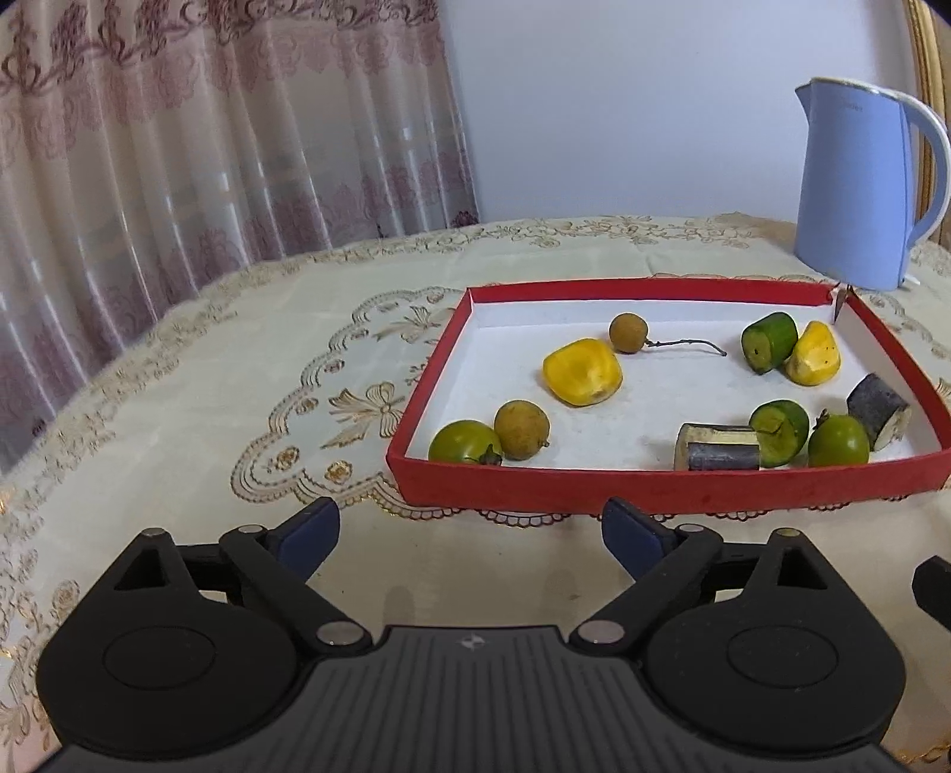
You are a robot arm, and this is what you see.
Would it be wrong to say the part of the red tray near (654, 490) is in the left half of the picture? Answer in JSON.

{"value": "yes"}

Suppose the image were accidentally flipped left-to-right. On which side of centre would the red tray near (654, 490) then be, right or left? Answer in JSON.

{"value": "left"}

